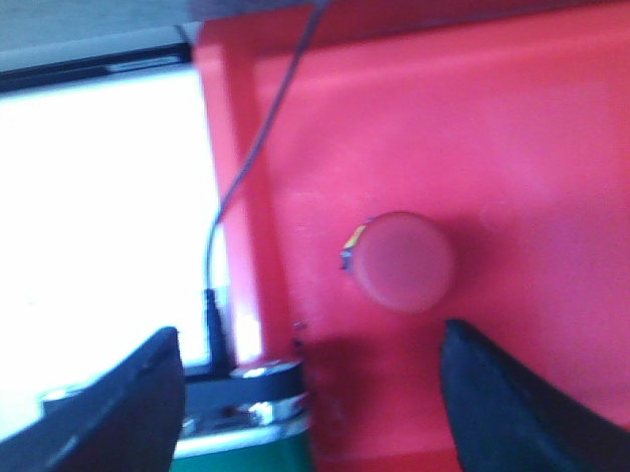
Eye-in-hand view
The actual distance between the surface at (x=371, y=340) and the surface at (x=204, y=110) is close to fourteen centimetres.
The distance from the camera to the surface at (x=371, y=340) is twenty-five centimetres.
Along the camera's viewing axis, the surface at (x=508, y=273) is twenty-five centimetres out.
Going straight from the surface at (x=508, y=273) to the surface at (x=16, y=360) covers twenty-six centimetres.
